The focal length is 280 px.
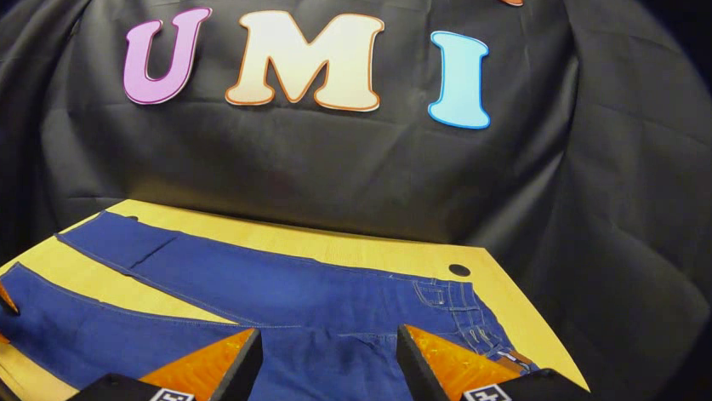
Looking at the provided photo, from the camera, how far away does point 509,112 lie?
22.93 inches

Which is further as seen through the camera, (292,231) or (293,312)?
(292,231)

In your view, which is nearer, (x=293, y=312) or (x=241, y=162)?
(x=293, y=312)

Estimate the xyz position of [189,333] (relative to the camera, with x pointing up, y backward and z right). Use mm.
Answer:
(-187, -252, -204)

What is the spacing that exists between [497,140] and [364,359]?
2.000 ft

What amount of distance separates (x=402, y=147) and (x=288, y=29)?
0.403 meters

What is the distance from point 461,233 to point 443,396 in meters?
0.663

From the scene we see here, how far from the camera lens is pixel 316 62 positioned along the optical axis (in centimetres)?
51.0

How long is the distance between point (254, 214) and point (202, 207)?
0.140m

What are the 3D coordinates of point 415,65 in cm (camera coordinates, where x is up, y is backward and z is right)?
(34.3, -53.4, 14.0)

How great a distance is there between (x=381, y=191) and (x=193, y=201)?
0.462m

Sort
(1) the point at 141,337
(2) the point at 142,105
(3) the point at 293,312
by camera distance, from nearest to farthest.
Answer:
(1) the point at 141,337
(3) the point at 293,312
(2) the point at 142,105

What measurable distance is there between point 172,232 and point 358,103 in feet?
1.638

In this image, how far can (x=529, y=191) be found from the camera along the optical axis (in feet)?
2.168

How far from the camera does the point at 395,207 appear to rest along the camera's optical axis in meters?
0.637

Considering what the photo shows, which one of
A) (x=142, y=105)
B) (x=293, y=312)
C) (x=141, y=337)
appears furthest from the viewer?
(x=142, y=105)

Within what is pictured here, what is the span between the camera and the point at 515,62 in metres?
0.541

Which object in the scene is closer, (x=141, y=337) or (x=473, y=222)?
(x=141, y=337)

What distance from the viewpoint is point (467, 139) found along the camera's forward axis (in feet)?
1.953

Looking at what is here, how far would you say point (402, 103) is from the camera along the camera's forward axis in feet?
1.832

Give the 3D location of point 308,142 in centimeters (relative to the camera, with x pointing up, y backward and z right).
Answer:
(14.2, -56.8, -10.1)

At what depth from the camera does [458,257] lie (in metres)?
0.629

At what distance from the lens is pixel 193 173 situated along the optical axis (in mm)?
562
